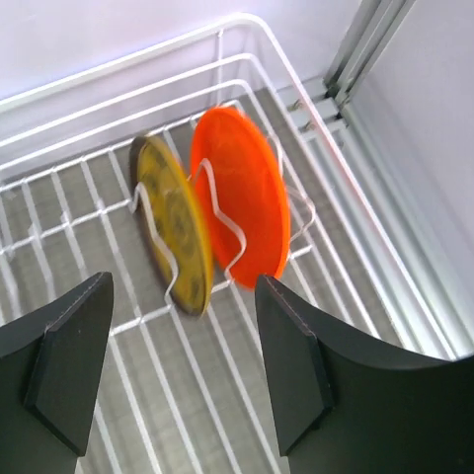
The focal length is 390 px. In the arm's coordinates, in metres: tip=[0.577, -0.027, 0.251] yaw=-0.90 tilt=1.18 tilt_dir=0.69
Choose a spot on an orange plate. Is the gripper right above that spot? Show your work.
Orange plate: at (250, 185)
Going straight down, the gripper lands at: (195, 328)
Offset right in the picture: about 0.043 m
Offset up in the picture: about 0.092 m
Picture right, in the arm's axes = (cos(yaw), sin(yaw)) = (cos(-0.90), sin(-0.90)) = (0.622, -0.783)
Picture up, in the arm's axes = (-sin(yaw), cos(yaw)) = (0.783, 0.622)
Move = offset right * picture right + offset up * picture up = 0.043 * (0.622, -0.783) + 0.092 * (0.783, 0.622) = (0.099, 0.024) m
Goal = tip + move = (0.577, -0.027) + (0.099, 0.024) = (0.676, -0.003) m
Length of the move = sqrt(0.099^2 + 0.024^2) = 0.102 m
Lined up (within 0.02 m)? 0.102 >= 0.02, so no
